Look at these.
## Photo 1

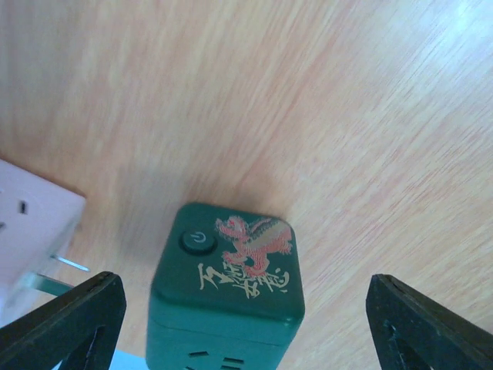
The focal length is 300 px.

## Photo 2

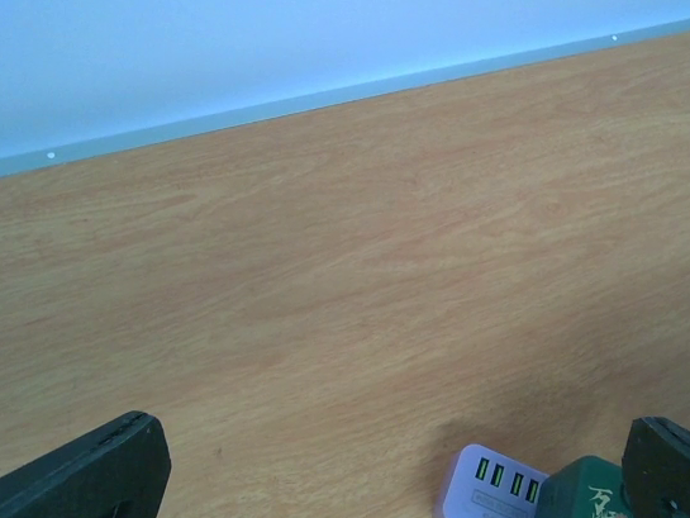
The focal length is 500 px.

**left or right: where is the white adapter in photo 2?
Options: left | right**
right

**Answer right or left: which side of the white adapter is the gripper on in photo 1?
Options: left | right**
right

